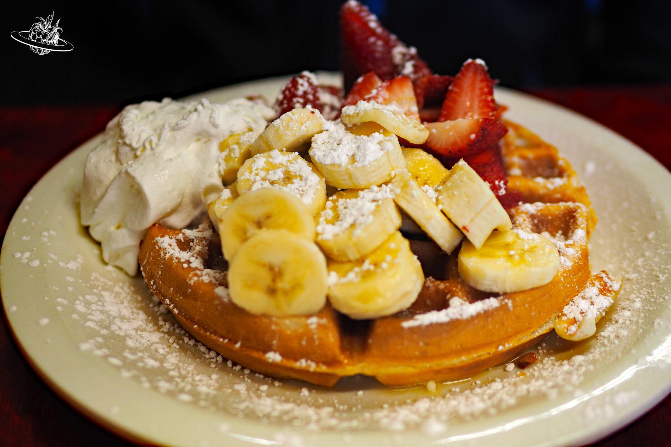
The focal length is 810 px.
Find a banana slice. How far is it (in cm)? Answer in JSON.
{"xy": [508, 262], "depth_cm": 26.7}
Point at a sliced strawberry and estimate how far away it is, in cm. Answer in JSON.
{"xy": [464, 136], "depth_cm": 30.5}
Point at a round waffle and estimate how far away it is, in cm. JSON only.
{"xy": [404, 331], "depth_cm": 26.1}
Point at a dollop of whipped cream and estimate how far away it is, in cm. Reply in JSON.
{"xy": [158, 169], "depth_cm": 30.0}
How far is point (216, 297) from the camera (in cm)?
27.2
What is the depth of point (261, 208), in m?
0.26
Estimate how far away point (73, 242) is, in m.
0.32
